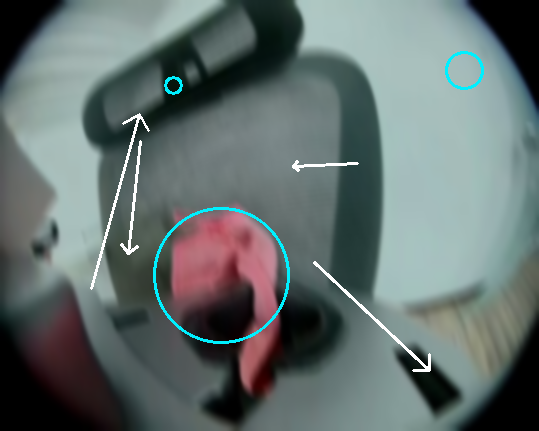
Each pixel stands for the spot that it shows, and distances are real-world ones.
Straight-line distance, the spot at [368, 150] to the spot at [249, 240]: 15.0 cm.
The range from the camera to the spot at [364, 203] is 10.5 cm.
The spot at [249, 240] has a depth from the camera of 10.7 cm.
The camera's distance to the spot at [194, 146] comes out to 14.1 cm.
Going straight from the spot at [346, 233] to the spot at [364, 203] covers 3.5 cm.
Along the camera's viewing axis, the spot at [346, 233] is 10.8 cm out.
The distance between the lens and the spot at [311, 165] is 11.8 cm.
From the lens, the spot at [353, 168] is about 10.9 cm away.
